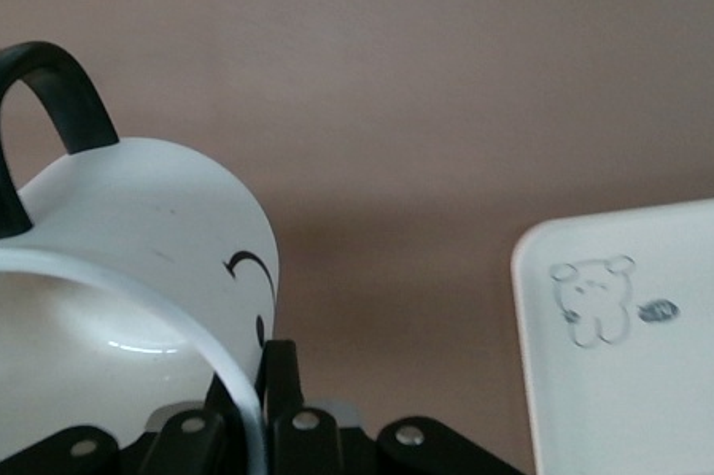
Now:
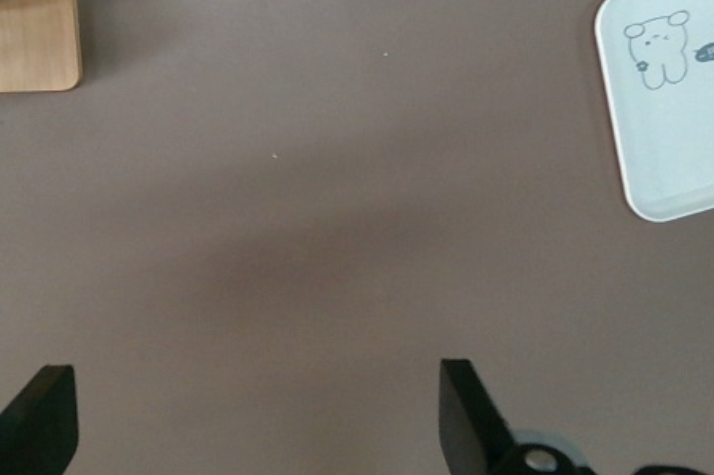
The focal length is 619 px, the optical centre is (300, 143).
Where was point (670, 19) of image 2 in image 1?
[609, 265]
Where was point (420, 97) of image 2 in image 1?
[292, 316]
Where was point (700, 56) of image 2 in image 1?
[645, 314]
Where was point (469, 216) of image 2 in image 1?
hidden
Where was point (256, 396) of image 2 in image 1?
out of view
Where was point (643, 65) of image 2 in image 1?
[571, 316]
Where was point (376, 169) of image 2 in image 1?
hidden
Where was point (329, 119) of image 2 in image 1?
hidden
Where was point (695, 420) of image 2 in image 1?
out of view
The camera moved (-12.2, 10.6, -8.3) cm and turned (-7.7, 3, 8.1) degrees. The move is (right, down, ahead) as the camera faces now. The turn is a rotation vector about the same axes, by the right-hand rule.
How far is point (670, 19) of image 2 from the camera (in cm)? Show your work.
Same point in image 1: (609, 265)
Lens distortion: small
Without the rotation = (609, 265) rotated by (7.7, -3, -8.1) degrees = (574, 138)
Parallax in y = 138 - 19 = 119 px
Pixels from centre = 138 - 143 = -5 px
Depth = (focal length * move down - pixels from centre * move ahead) / parallax = (619 * 10.6 - (-5) * (-8.3)) / 119 = (6561.4 - 41.5) / 119 = 6519.9 / 119 = 54.8 cm
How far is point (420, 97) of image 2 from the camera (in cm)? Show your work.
Same point in image 1: (292, 316)
Lens distortion: small
Without the rotation = (292, 316) rotated by (7.7, -3, -8.1) degrees = (278, 231)
Parallax in x = 278 - 420 = -142 px
Pixels from centre = 278 - 300 = -22 px
Depth = (focal length * move right - pixels from centre * move ahead) / parallax = (619 * (-12.2) - (-22) * (-8.3)) / (-142) = (-7551.8 - 182.6) / (-142) = -7734.4 / (-142) = 54.5 cm
